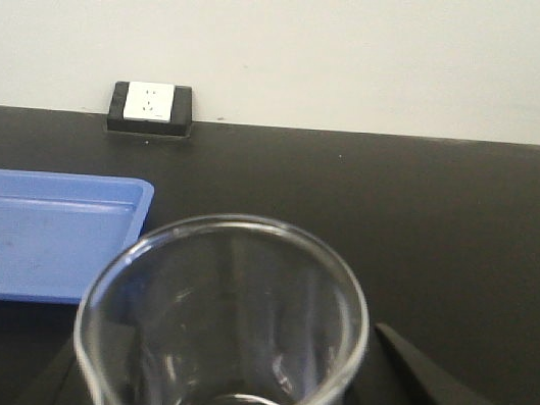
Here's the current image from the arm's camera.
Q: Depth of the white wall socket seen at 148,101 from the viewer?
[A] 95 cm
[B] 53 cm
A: [A] 95 cm
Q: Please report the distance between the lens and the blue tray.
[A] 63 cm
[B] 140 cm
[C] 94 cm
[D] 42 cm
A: [A] 63 cm
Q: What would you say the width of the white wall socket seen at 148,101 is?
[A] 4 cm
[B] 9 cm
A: [B] 9 cm
